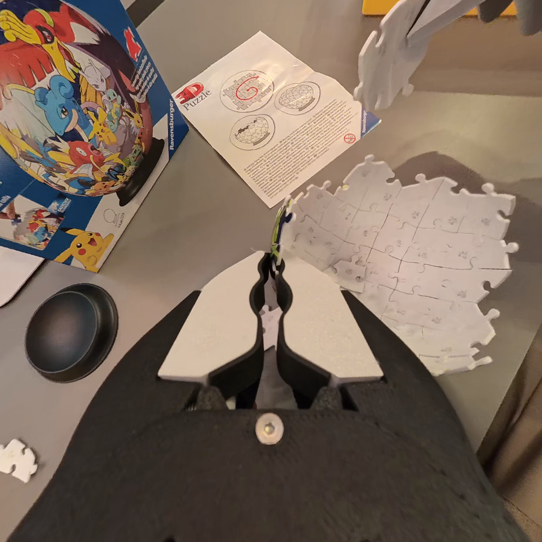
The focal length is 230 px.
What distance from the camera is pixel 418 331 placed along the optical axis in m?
0.147

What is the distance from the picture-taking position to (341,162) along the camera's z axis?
22.8cm

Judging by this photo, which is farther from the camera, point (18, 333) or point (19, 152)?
point (18, 333)

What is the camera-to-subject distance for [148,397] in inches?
2.30

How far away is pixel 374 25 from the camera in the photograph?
27.0 centimetres

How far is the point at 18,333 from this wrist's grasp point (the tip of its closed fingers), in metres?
0.272

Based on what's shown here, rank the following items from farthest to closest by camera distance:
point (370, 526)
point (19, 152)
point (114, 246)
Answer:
point (114, 246) → point (19, 152) → point (370, 526)

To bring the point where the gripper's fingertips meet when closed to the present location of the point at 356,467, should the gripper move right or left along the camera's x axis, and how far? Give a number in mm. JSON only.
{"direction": "right", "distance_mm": 16}

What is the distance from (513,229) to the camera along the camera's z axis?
190 mm

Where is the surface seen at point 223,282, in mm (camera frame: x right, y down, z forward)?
(-21, 5, 99)

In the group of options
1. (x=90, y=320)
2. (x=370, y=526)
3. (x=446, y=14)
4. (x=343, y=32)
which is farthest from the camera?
(x=343, y=32)

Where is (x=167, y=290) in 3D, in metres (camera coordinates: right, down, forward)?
(-0.099, 0.018, 0.217)

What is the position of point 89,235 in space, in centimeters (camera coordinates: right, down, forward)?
(-16.6, -3.3, 20.8)

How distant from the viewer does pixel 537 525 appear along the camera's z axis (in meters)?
0.154

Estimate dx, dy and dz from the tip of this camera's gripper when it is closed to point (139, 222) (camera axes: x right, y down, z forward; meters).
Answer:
(-0.139, -0.041, 0.098)

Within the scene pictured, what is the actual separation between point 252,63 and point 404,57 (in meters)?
0.236

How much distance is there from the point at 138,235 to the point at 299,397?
0.218 metres

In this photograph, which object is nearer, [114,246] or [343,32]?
[114,246]

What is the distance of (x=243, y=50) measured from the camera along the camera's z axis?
0.287 meters

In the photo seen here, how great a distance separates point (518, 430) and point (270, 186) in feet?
0.981

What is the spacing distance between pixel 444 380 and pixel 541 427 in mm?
95

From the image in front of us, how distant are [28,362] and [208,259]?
0.641ft

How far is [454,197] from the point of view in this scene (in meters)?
0.139

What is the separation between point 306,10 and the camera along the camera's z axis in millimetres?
291

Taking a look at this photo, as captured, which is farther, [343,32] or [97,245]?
[343,32]

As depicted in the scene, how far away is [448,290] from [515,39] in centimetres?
30.8

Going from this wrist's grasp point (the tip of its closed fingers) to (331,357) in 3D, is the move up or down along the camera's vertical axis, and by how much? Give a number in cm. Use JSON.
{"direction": "down", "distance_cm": 3.6}
